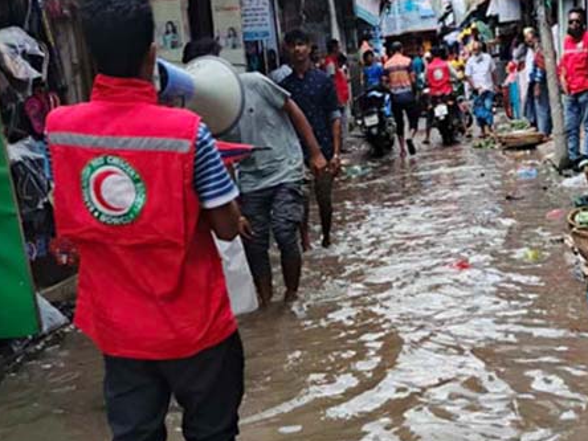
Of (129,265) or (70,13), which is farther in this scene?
(70,13)

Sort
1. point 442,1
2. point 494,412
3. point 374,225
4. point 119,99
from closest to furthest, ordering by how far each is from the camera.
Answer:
point 119,99 → point 494,412 → point 374,225 → point 442,1

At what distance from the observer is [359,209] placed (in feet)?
28.5

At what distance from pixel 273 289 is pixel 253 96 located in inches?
53.4

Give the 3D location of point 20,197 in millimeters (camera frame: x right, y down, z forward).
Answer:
(-1594, -130, 5272)

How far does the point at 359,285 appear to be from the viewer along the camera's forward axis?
5526 mm

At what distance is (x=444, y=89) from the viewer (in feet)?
46.3

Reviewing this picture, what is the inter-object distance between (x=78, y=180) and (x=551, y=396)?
209cm

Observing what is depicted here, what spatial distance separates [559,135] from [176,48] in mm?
4573

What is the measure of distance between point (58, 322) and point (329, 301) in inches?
60.1

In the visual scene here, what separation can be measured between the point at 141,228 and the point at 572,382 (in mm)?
2116

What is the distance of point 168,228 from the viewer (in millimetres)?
2099

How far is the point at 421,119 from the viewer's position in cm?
2007

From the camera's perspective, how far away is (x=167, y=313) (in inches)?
85.8

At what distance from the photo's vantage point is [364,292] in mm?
5332

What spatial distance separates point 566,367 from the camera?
365 centimetres

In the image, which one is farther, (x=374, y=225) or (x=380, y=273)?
(x=374, y=225)

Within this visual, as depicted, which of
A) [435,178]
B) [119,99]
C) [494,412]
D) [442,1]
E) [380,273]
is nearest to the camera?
[119,99]

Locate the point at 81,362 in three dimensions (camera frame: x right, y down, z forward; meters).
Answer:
(-1.05, 0.70, 4.43)

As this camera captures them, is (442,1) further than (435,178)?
Yes

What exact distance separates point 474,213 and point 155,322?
19.1 ft

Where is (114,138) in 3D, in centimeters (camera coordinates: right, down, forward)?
(-41, -19, 208)

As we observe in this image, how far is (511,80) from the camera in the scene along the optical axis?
1742 centimetres
